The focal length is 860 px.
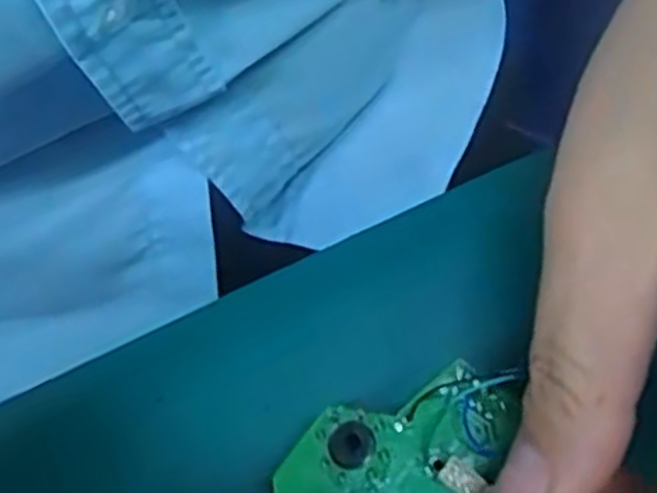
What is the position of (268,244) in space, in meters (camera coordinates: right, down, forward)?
(-0.025, -0.001, 0.372)

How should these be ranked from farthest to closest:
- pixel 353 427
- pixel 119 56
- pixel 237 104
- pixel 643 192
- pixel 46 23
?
1. pixel 237 104
2. pixel 119 56
3. pixel 46 23
4. pixel 353 427
5. pixel 643 192

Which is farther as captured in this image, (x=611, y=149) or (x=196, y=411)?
(x=196, y=411)

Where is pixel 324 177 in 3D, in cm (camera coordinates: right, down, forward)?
(-0.1, -2.9, 35.7)

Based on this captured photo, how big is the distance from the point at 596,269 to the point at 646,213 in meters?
0.01

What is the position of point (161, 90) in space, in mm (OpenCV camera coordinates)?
(-50, -47, 260)

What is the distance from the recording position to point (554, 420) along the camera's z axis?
14.7cm

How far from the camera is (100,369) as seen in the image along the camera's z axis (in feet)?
0.65

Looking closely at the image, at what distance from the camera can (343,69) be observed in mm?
337

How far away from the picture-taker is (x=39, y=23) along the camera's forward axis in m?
0.21

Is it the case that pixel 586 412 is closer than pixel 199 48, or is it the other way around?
pixel 586 412

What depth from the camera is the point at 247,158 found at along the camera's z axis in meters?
0.32

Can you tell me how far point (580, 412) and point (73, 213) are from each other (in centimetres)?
21.3

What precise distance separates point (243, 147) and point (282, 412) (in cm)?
14.3

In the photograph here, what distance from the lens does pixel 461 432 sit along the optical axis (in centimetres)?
18.2

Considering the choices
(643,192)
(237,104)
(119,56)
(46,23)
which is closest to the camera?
(643,192)

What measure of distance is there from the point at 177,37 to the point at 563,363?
0.15 metres

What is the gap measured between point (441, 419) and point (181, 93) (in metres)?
0.14

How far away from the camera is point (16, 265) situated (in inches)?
12.05

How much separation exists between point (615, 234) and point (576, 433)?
3.4cm

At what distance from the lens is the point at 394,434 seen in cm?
18.2

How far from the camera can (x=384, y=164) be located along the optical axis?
34.8 centimetres

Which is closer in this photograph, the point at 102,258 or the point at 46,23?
the point at 46,23
